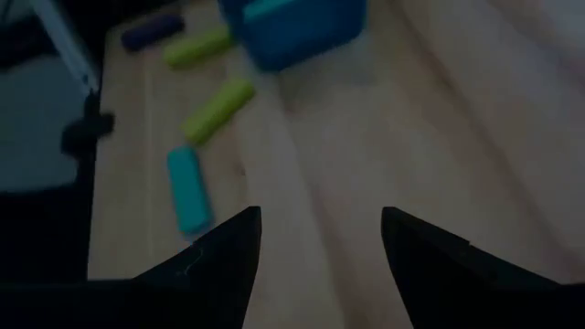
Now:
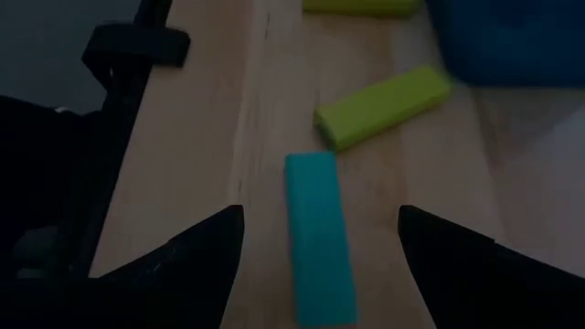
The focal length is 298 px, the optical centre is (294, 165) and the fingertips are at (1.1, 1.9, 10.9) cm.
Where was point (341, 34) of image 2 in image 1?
[196, 73]
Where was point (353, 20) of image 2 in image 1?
[202, 61]
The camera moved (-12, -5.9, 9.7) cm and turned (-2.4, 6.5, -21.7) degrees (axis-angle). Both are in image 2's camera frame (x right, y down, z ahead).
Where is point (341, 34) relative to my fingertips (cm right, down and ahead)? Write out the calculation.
Match in image 1: (196, 73)
Lens distortion: small
Without the rotation = (196, 73) rotated by (2.4, -6.5, 21.7) degrees = (202, 18)
Parallax in x = 202 − 341 = -139 px
Pixels from centre = 202 − 294 = -92 px
Depth = (focal length × move right − pixels from centre × move ahead) / parallax = (298 × (-12) − (-92) × 9.7) / (-139) = (-3576 − (-892.4)) / (-139) = -2683.6 / (-139) = 19.3 cm
Right of the camera = (x − centre x) × depth / focal length = (341 − 294) × 19.3 / 298 = 3.0 cm
Down from the camera = (y − centre y) × depth / focal length = (34 − 165) × 19.3 / 298 = -8.5 cm
From the fingertips = (right, down, depth) − fingertips = (3.0, -8.5, 19.3) − (1.1, 1.9, 10.9) = (1.9, -10.4, 8.4) cm
Would closing now pinch that exact spot? no
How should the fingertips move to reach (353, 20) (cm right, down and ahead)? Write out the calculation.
Match in image 1: (202, 61)
Lens distortion: small
Without the rotation = (202, 61) rotated by (2.4, -6.5, 21.7) degrees = (213, 8)
Parallax in x = 213 − 353 = -140 px
Pixels from centre = 213 − 294 = -81 px
Depth = (focal length × move right − pixels from centre × move ahead) / parallax = (298 × (-12) − (-81) × 9.7) / (-140) = (-3576 − (-785.7)) / (-140) = -2790.3 / (-140) = 19.9 cm
Right of the camera = (x − centre x) × depth / focal length = (353 − 294) × 19.9 / 298 = 3.9 cm
Down from the camera = (y − centre y) × depth / focal length = (20 − 165) × 19.9 / 298 = -9.7 cm
From the fingertips = (right, down, depth) − fingertips = (3.9, -9.7, 19.9) − (1.1, 1.9, 10.9) = (2.8, -11.6, 9.0) cm
Would closing now pinch that exact spot? no
